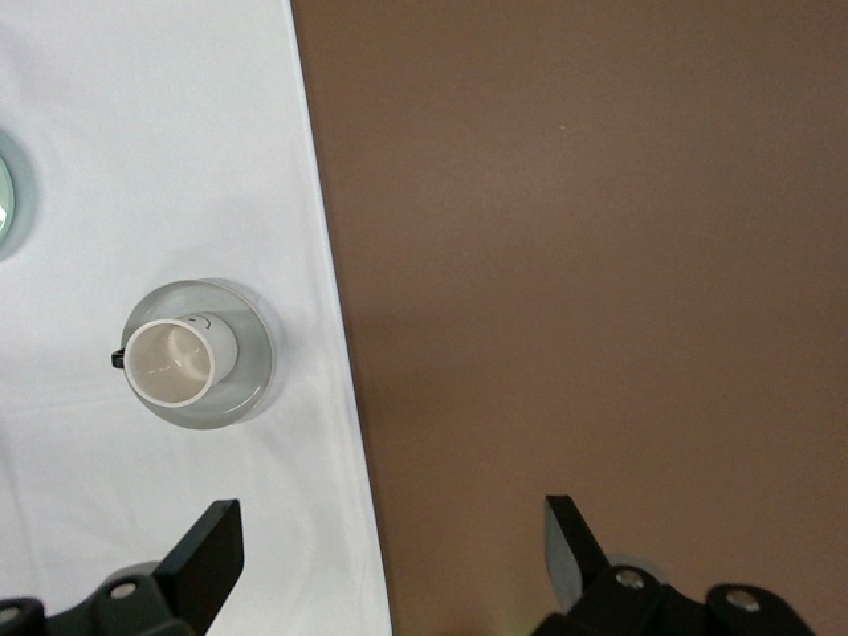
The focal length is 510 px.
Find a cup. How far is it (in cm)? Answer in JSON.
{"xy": [175, 358], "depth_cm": 62.4}
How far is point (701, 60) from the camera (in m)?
0.561
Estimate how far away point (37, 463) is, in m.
0.649
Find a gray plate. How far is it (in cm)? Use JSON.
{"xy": [240, 391], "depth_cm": 62.5}
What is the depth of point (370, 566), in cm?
66.6
